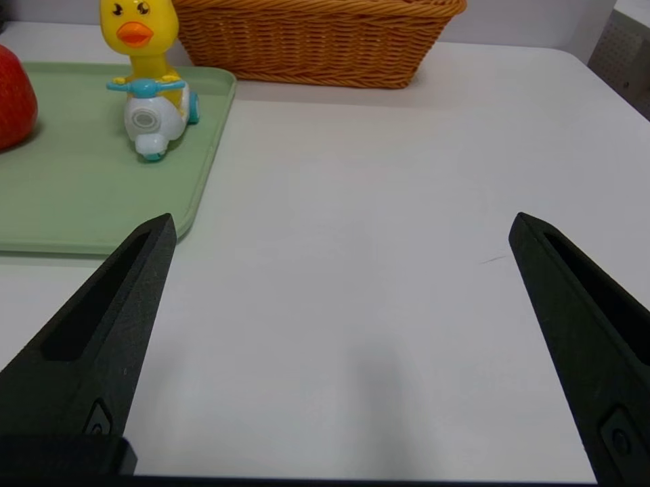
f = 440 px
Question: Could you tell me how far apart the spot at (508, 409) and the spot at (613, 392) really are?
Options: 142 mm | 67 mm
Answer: 142 mm

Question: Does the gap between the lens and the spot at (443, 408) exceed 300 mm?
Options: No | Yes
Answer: No

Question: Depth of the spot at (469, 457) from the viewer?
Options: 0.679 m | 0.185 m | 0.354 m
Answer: 0.185 m

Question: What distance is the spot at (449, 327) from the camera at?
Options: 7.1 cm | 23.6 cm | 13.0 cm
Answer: 23.6 cm

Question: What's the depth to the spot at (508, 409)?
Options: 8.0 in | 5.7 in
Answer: 8.0 in

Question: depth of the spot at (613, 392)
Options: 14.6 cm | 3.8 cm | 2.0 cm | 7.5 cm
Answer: 7.5 cm

